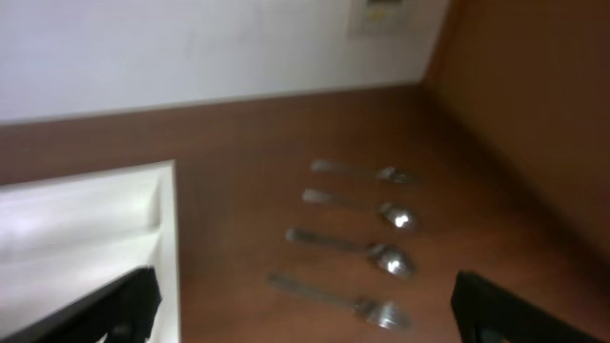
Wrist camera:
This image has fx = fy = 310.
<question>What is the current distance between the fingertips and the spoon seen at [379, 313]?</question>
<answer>335mm</answer>
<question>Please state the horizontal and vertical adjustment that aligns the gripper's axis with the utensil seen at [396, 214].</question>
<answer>147mm to the right, then 196mm down</answer>
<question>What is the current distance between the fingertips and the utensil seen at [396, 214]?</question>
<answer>423mm</answer>
